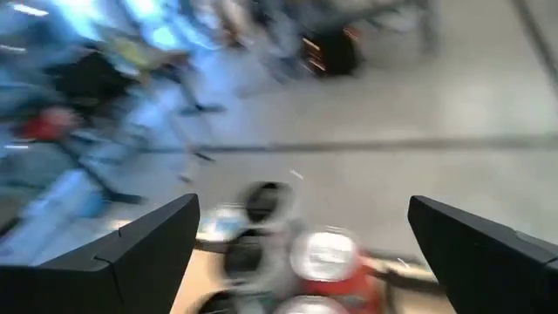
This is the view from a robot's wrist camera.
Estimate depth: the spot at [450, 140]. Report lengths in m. about 1.760 m
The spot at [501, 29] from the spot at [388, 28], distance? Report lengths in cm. about 106.1 cm
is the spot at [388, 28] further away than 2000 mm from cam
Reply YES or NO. YES
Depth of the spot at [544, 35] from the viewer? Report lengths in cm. about 222.9 cm
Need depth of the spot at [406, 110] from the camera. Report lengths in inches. about 83.8 in
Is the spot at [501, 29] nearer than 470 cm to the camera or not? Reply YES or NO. YES
